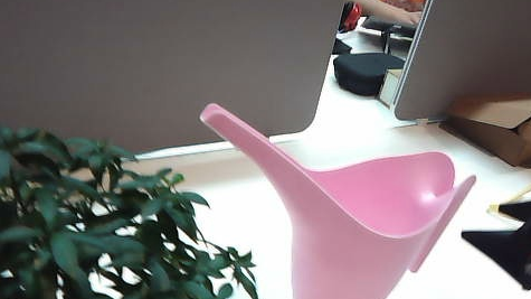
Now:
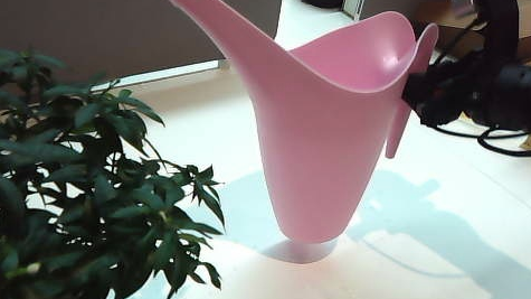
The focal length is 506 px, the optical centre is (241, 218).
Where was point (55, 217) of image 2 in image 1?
out of view
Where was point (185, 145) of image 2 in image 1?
[221, 217]
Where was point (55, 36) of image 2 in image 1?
[112, 108]
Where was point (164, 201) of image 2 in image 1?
[214, 296]
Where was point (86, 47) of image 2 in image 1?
[139, 119]
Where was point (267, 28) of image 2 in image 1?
[308, 112]
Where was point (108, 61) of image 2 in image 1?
[157, 132]
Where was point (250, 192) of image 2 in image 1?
[281, 269]
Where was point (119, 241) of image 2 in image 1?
out of view
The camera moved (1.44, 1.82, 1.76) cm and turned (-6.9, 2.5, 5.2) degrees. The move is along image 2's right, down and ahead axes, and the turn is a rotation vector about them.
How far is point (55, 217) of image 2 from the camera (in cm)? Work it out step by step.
Same point in image 1: out of view, so can't triangulate
Estimated depth ≈ 24.1 cm
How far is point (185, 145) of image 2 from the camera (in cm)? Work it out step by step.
Same point in image 1: (221, 217)
Lens distortion: small
With the camera's turn undone = (221, 217) rotated by (6.9, -2.5, -5.2) degrees = (196, 159)
Disparity in y = 159 - 145 = 14 px
Pixels from centre = 159 - 218 = -59 px
Depth = (focal length · move down - pixels from centre · move ahead) / disparity = (506 · 1.82 - (-59) · 1.76) / 14 = (920.92 - (-103.84)) / 14 = 1024.76 / 14 = 73.2 cm
